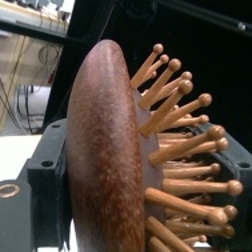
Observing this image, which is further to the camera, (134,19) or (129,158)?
(134,19)

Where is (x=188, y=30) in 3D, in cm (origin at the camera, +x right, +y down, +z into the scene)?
(27.5, -42.7, 131.1)

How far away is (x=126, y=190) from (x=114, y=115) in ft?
0.06

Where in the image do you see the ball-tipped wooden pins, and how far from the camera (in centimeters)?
(188, 188), 9.0 centimeters

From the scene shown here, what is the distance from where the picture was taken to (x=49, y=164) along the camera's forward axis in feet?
0.27

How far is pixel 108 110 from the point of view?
74 mm

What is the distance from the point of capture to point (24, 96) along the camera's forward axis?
1.75 metres

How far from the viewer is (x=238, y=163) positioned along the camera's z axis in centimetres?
8.9

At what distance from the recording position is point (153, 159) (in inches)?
3.64

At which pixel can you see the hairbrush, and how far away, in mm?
(105,185), 68 mm

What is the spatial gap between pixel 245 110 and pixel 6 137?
957 millimetres

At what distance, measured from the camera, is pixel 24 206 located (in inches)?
2.67

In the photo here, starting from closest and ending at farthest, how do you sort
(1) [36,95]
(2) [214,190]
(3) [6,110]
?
(2) [214,190]
(3) [6,110]
(1) [36,95]

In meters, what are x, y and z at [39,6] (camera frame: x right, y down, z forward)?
(-0.498, -0.689, 1.617)

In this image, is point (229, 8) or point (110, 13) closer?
point (229, 8)

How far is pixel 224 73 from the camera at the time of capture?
1224 mm

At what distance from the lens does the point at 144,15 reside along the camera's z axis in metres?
1.44

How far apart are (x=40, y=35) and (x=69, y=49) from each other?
20.6 centimetres

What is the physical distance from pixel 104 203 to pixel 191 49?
1.33m
